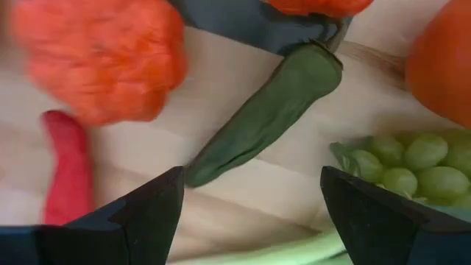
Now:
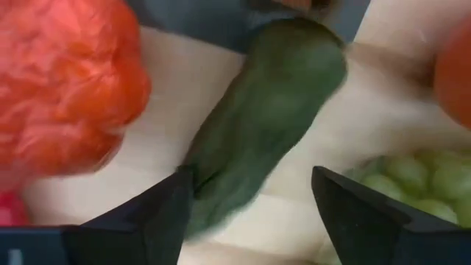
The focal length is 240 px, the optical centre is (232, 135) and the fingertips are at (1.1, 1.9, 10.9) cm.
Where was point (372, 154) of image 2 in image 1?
[360, 135]
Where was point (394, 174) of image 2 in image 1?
[376, 149]
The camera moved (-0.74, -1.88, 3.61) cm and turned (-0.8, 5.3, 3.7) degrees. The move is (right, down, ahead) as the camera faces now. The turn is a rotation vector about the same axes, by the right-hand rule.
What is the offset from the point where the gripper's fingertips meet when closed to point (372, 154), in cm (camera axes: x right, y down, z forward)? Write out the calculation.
In image 1: (360, 135)
Lens distortion: small
Corrected for the turn = (360, 135) rotated by (0.8, -5.3, -3.7) degrees = (332, 125)
Parallax in x = 332 - 372 = -40 px
Pixels from centre = 332 - 232 = 100 px
Depth = (focal length · move right - pixels from centre · move ahead) / parallax = (240 · (-0.74) - 100 · 3.61) / (-40) = (-177.6 - 361) / (-40) = -538.6 / (-40) = 13.5 cm
Right of the camera = (x - centre x) · depth / focal length = (372 - 232) · 13.5 / 240 = 7.9 cm
Down from the camera = (y - centre y) · depth / focal length = (154 - 135) · 13.5 / 240 = 1.1 cm
From the fingertips = (right, down, depth) - fingertips = (7.9, 1.1, 13.5) - (1.1, 1.9, 10.9) = (6.8, -0.8, 2.6) cm
Would the fingertips close on that exact spot? no
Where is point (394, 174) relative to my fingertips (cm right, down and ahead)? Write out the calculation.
In image 1: (376, 149)
Lens distortion: small
Corrected for the turn = (376, 149) rotated by (0.8, -5.3, -3.7) degrees = (348, 137)
Parallax in x = 348 - 394 = -46 px
Pixels from centre = 348 - 232 = 116 px
Depth = (focal length · move right - pixels from centre · move ahead) / parallax = (240 · (-0.74) - 116 · 3.61) / (-46) = (-177.6 - 418.76) / (-46) = -596.36 / (-46) = 13.0 cm
Right of the camera = (x - centre x) · depth / focal length = (394 - 232) · 13.0 / 240 = 8.8 cm
Down from the camera = (y - centre y) · depth / focal length = (174 - 135) · 13.0 / 240 = 2.1 cm
From the fingertips = (right, down, depth) - fingertips = (8.8, 2.1, 13.0) - (1.1, 1.9, 10.9) = (7.7, 0.2, 2.1) cm
Would the fingertips close on that exact spot? no
